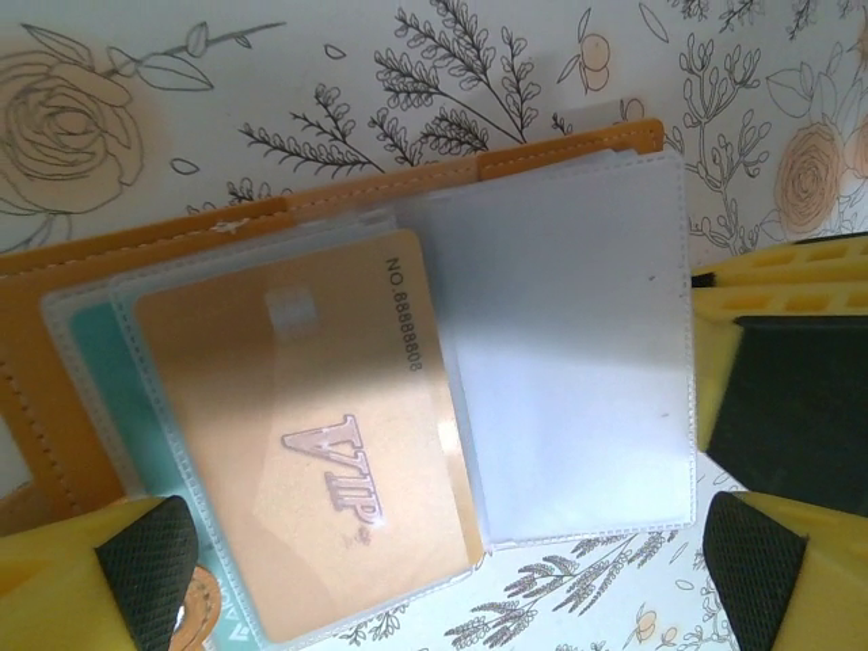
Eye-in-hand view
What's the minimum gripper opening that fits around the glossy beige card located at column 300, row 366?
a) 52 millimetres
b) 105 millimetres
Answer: a
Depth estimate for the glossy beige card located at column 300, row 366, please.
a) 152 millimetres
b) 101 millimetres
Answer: b
